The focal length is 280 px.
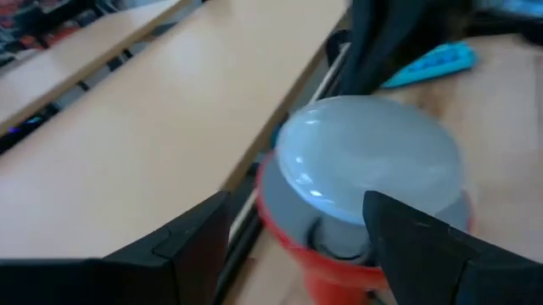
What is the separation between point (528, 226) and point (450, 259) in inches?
9.78

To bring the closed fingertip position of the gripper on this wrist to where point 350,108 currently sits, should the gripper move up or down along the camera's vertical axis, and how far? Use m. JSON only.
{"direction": "up", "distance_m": 0.044}

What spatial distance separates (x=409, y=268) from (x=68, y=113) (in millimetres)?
961

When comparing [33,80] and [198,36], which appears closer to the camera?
[198,36]

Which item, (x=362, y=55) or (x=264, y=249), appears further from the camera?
(x=264, y=249)

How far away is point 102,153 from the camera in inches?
21.50

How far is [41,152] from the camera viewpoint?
649 millimetres

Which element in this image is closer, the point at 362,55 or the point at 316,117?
the point at 316,117

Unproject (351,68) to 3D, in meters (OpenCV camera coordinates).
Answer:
(0.052, -0.058, 0.182)

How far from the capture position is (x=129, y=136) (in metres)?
0.558

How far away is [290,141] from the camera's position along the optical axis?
137 millimetres

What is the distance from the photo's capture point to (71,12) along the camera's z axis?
189.7 centimetres

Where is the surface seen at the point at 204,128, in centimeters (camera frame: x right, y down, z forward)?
(-12.4, -4.8, 48.8)

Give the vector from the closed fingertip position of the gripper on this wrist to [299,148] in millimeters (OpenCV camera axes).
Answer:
(2, -22, 24)

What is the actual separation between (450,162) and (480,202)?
7.20 inches

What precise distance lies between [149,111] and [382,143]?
59.3 cm

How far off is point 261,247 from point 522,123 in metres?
0.318

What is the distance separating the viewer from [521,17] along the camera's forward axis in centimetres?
39.4

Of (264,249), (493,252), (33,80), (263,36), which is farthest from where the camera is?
(33,80)

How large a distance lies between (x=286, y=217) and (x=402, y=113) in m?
0.079

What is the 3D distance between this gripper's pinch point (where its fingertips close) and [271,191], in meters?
0.038

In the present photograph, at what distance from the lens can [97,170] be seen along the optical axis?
0.504 meters

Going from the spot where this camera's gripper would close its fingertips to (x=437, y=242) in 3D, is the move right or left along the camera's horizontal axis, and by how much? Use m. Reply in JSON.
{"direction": "right", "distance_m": 0.029}

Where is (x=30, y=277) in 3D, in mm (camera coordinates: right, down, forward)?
(-31, 15, 34)

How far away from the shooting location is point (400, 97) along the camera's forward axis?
15.38 inches

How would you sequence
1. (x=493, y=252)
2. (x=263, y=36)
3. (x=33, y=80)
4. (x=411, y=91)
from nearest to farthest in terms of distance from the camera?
(x=493, y=252), (x=411, y=91), (x=263, y=36), (x=33, y=80)

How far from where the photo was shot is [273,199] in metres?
0.143
